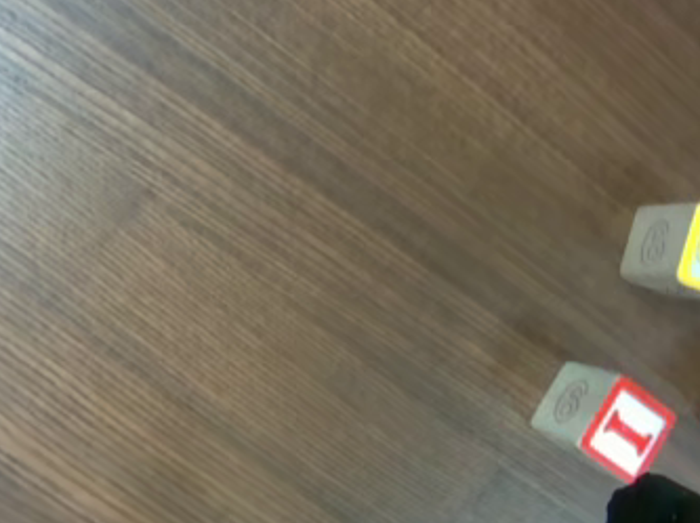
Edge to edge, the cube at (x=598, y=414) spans 0.029m.
